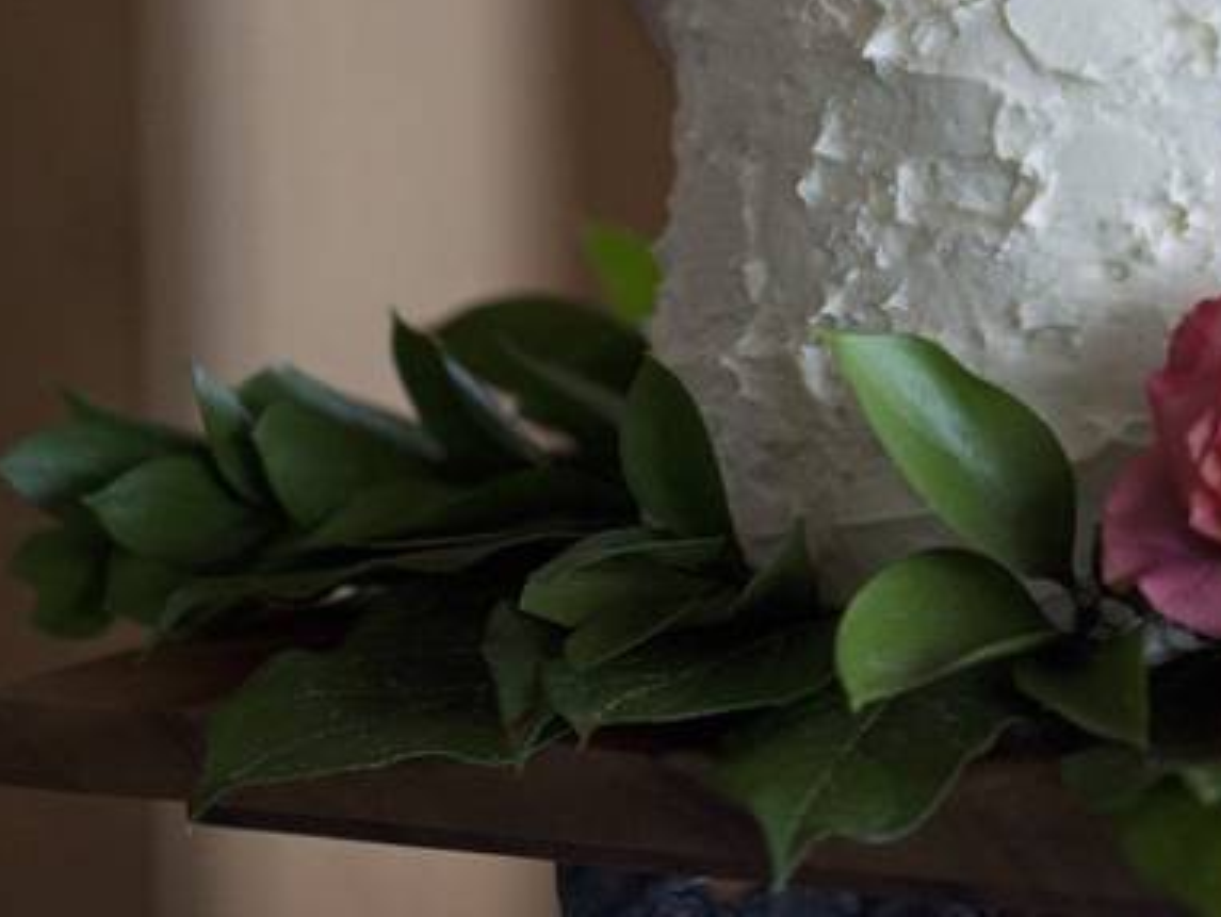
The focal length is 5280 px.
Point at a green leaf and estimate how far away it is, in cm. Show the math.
Position in the image: (365, 701)
Edges: (206, 762), (487, 659)
Apparent size = sqrt((487 - 206)^2 + (762 - 659)^2) = 299 px
Real size ≈ 4.5 cm
Distance from the camera = focal length * real size / apparent size = 5280 * 4.5 / 299 = 79.5 cm
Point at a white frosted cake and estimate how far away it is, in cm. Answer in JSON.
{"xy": [1059, 71], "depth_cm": 78.8}
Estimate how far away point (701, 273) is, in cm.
83.0
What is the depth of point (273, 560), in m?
0.87
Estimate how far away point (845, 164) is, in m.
0.80
